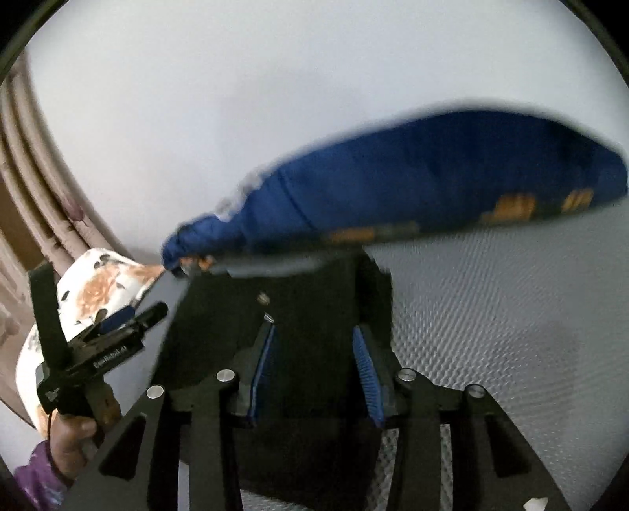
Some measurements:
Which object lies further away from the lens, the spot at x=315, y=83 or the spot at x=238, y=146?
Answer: the spot at x=238, y=146
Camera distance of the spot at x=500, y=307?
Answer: 191 mm
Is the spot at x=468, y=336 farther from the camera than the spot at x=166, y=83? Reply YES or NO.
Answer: NO
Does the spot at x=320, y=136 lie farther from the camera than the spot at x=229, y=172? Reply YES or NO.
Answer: NO
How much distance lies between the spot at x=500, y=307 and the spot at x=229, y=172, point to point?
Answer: 575 mm
